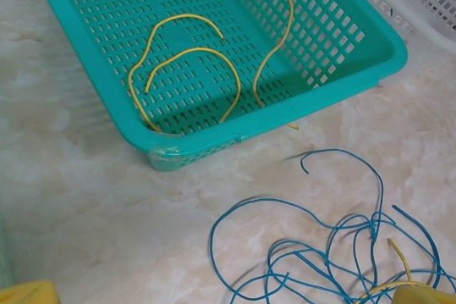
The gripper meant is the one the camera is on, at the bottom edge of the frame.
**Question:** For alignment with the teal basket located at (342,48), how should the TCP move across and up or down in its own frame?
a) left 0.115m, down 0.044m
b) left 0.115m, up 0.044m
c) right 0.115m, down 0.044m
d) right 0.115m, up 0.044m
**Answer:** d)

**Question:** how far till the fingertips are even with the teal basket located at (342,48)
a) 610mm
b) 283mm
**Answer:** b)

